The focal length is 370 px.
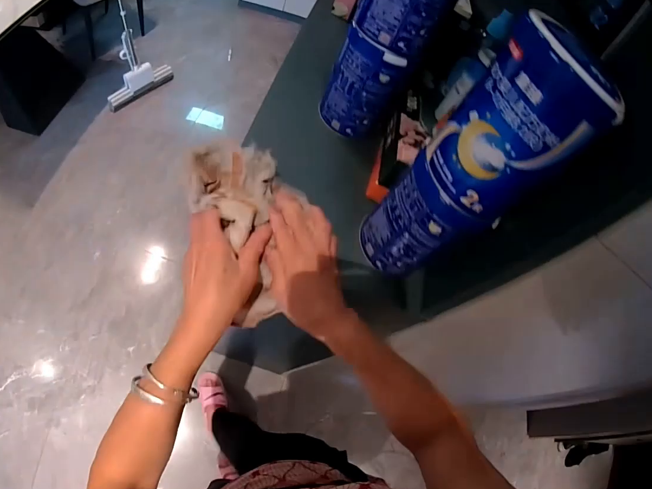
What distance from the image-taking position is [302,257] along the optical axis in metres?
0.360

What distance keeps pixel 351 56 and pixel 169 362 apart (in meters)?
0.399

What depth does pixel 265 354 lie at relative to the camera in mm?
1178

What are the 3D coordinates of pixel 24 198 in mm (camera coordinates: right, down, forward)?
(-1241, -212, 1130)

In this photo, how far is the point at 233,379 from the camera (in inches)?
46.59

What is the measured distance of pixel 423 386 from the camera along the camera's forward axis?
36.4cm

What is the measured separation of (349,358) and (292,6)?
7.598 ft

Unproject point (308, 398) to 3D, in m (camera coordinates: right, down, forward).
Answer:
(-0.047, 0.542, 1.209)

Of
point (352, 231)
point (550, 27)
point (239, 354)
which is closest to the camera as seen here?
point (550, 27)

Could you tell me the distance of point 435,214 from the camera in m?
0.325

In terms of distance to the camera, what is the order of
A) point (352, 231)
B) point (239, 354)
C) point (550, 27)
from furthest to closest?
1. point (239, 354)
2. point (352, 231)
3. point (550, 27)

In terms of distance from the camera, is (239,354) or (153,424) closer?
(153,424)

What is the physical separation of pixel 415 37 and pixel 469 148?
0.178m

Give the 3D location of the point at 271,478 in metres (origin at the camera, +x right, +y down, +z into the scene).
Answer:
(-0.057, 0.292, 0.384)

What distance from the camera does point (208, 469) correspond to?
99.4 cm

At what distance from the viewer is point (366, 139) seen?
51.4 cm

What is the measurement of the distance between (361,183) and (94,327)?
1.109m

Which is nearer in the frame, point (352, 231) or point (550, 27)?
point (550, 27)

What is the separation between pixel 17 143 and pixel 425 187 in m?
1.764

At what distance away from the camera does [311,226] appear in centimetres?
39.8

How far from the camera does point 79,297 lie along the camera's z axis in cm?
112.0

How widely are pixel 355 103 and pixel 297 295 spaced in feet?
0.882
